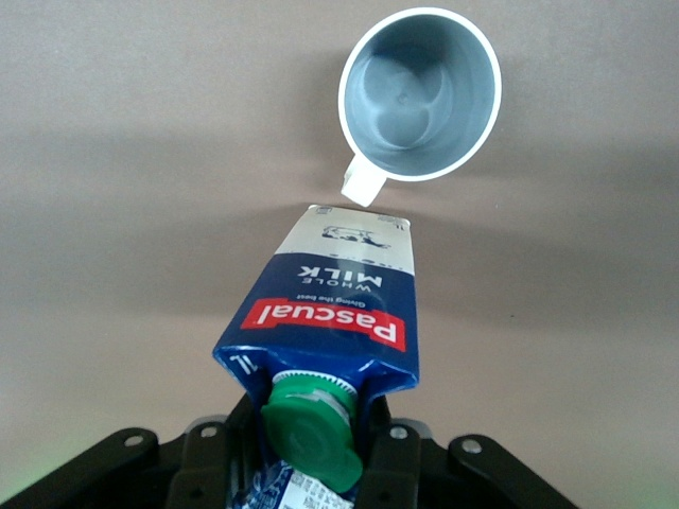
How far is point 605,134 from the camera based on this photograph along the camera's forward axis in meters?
0.30

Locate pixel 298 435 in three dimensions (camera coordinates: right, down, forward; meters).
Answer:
(-0.013, 0.053, 0.123)

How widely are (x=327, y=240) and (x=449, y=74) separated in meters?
0.17

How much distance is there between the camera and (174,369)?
1.290 feet

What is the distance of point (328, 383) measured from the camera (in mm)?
124

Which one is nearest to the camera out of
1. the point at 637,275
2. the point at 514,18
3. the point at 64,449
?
the point at 514,18

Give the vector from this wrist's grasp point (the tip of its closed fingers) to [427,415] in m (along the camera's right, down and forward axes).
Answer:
(0.092, 0.090, 0.235)

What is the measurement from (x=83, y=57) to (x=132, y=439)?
0.977ft

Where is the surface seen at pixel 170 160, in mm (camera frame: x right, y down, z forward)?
(-134, -77, 319)

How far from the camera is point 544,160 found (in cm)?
30.6

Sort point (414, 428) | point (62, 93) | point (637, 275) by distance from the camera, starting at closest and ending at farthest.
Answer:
1. point (414, 428)
2. point (62, 93)
3. point (637, 275)

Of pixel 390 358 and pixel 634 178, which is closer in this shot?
pixel 390 358

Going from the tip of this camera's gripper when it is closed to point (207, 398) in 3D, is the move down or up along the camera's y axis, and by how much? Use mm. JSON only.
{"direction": "down", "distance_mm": 75}

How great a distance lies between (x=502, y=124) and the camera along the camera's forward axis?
11.71 inches

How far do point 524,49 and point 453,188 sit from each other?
104 mm

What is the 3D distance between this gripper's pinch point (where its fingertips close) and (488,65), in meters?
0.19

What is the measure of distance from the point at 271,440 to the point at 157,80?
0.28 m

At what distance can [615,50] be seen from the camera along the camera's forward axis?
0.910 feet

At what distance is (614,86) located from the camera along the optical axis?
0.28 meters

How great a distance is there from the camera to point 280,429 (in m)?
0.12

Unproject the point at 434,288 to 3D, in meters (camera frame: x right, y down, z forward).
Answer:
(0.078, 0.025, 0.349)

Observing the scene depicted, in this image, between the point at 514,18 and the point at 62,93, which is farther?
the point at 62,93

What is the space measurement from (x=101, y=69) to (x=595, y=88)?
35.4 cm

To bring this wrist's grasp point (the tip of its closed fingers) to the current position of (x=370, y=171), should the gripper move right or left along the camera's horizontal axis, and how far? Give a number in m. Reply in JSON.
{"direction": "right", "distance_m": 0.026}

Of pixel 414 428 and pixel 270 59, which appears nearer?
pixel 414 428

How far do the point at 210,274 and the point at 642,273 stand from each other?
0.36m

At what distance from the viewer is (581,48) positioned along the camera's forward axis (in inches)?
10.93
